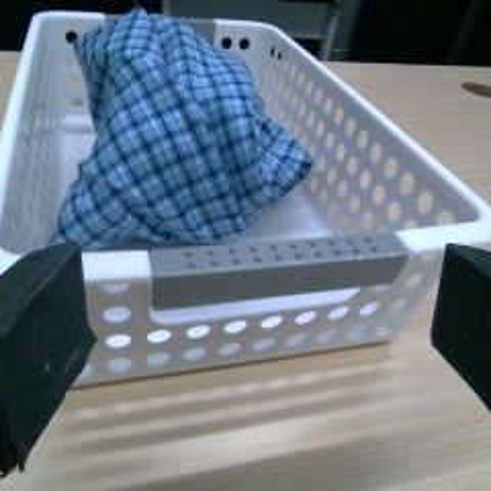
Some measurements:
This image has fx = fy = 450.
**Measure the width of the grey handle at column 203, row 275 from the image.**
16 mm

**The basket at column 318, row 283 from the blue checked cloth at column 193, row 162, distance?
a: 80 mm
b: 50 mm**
a

